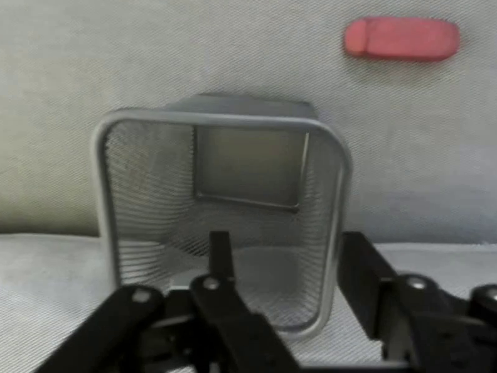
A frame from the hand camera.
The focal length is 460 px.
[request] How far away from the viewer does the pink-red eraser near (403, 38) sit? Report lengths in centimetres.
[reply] about 25.4 centimetres
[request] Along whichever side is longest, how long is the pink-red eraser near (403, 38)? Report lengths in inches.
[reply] about 2.4 inches
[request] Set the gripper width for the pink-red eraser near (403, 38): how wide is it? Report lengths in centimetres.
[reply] about 2.3 centimetres
